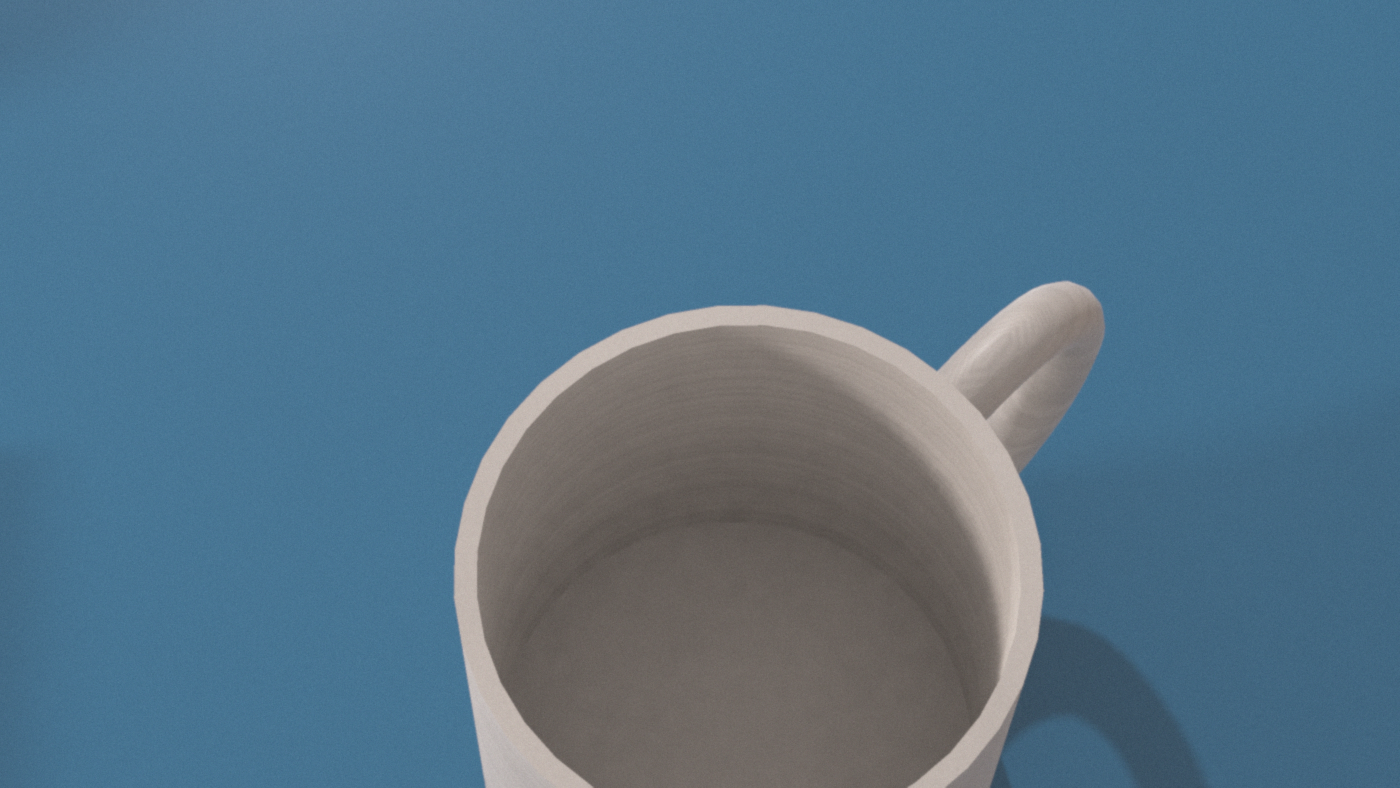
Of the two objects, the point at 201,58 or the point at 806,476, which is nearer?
the point at 806,476

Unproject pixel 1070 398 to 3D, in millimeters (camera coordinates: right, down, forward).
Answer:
(56, 1, 481)

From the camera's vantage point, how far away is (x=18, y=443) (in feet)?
1.68

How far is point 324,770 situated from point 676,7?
0.485 ft

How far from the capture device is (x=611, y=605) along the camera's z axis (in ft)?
1.63

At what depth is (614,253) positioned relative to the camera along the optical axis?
1.728 feet

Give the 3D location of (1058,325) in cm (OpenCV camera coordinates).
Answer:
(5.1, -1.0, 45.0)

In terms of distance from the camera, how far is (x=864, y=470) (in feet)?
1.54

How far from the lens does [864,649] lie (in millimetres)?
494

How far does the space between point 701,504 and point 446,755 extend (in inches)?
2.19

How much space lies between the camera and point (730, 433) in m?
0.47

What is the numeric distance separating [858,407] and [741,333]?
2.4cm

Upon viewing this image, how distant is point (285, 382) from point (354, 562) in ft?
0.11

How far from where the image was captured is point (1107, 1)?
1.797 ft

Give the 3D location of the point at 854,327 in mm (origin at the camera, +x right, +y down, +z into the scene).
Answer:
(21, -9, 436)

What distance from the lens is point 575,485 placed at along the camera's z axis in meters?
0.46

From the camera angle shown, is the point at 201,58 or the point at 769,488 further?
the point at 201,58

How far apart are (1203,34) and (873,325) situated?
81 mm

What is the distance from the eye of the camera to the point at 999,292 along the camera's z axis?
52.5 cm

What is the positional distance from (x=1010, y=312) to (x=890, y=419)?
2.3cm
